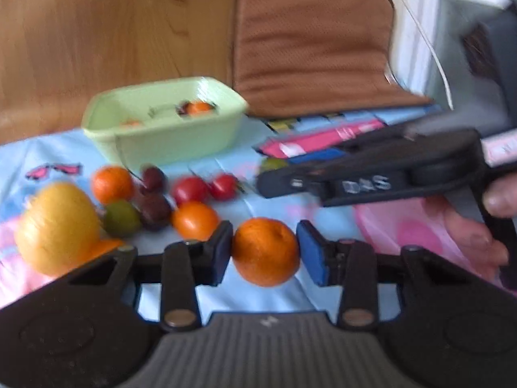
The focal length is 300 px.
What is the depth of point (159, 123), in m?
0.258
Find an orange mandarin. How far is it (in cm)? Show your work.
Pixel: (266, 250)
Opposite edges: (265, 217), (265, 287)
Size in pixels = 287 - 217 = 70 px
Real size ~ 3.3 cm
Distance = focal length * real size / size in pixels = 300 * 3.3 / 70 = 14.1 cm
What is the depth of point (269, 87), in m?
0.521
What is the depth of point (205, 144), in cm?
30.2
